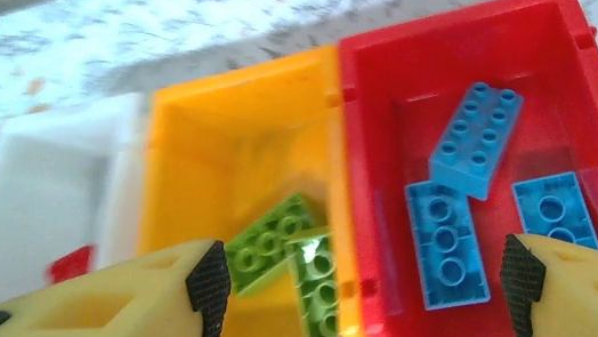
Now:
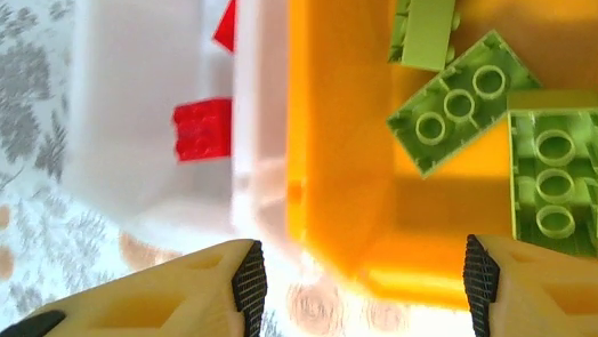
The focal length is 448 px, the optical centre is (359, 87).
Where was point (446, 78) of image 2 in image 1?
[263, 224]
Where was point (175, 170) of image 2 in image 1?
hidden
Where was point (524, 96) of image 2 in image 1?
[304, 233]
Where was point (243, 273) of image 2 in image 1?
on the gripper
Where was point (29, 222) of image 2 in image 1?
out of view
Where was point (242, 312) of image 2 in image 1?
on the gripper
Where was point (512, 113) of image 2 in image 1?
[292, 245]
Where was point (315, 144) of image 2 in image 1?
hidden
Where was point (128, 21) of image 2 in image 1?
[25, 199]
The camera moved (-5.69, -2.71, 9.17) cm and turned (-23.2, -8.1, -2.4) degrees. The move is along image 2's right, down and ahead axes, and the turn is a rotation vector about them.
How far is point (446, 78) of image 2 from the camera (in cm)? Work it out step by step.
Match in image 1: (263, 224)
Lens distortion: small
Corrected for the turn = (263, 224) rotated by (23.2, 8.1, 2.4) degrees = (329, 35)
Parallax in x = 329 − 446 = -117 px
Pixels from centre = 329 − 359 = -30 px
Depth = (focal length × move right − pixels from centre × move ahead) ÷ parallax = (448 × (-5.69) − (-30) × 9.17) ÷ (-117) = (-2549.12 − (-275.1)) ÷ (-117) = -2274.02 ÷ (-117) = 19.4 cm
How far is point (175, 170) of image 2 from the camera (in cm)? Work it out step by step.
Match in image 1: hidden, so can't triangulate
Depth by eye ≈ 27.0 cm
